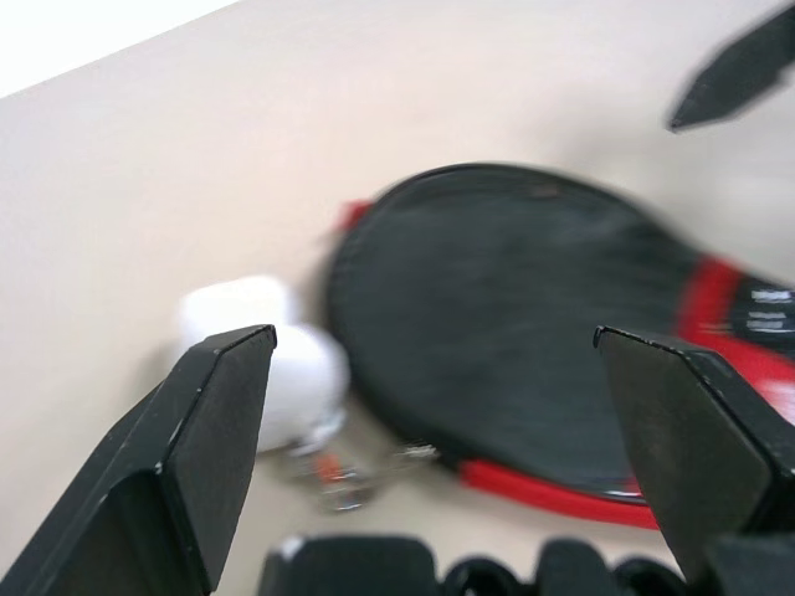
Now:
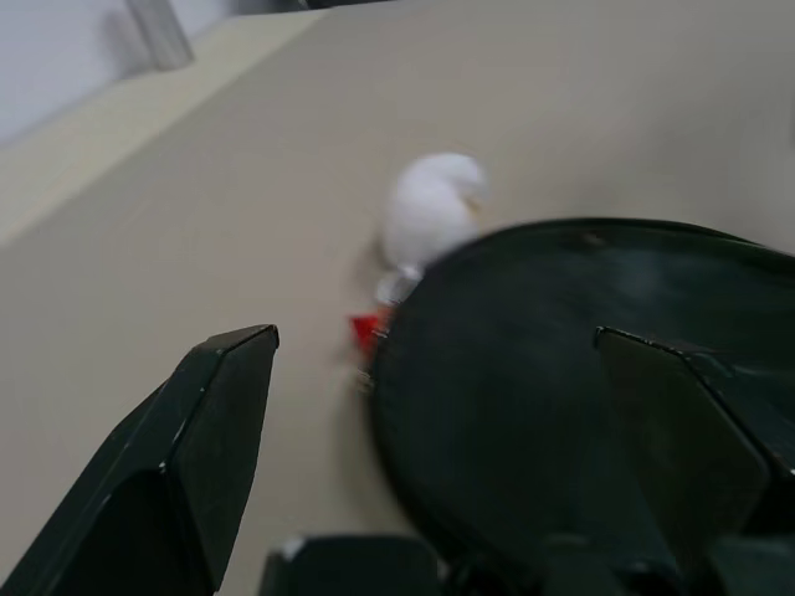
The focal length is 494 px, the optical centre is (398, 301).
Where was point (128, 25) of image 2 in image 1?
out of view
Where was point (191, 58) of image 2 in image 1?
out of view
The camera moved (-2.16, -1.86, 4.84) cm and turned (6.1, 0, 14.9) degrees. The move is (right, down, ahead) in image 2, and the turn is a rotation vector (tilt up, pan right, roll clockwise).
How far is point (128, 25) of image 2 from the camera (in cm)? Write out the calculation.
Match in image 1: out of view, so can't triangulate
Estimated depth ≈ 66.1 cm
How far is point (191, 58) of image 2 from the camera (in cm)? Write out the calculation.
Match in image 1: out of view, so can't triangulate
Estimated depth ≈ 65.8 cm
